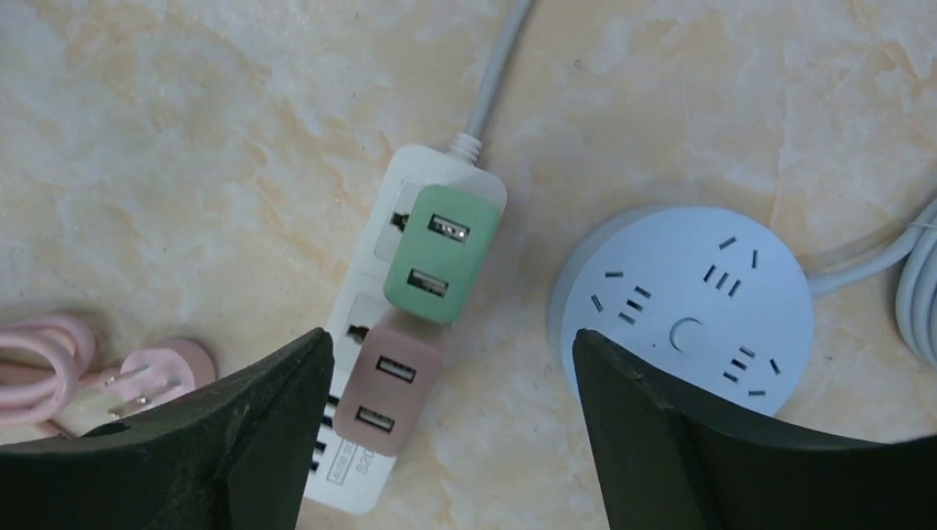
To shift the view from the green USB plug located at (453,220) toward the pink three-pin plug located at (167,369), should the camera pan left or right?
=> left
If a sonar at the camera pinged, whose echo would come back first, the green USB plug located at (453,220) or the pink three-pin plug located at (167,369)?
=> the green USB plug
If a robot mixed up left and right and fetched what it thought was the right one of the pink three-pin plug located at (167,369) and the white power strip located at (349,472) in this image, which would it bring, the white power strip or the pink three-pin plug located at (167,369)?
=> the pink three-pin plug
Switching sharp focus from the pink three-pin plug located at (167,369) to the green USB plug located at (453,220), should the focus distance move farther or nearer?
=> nearer
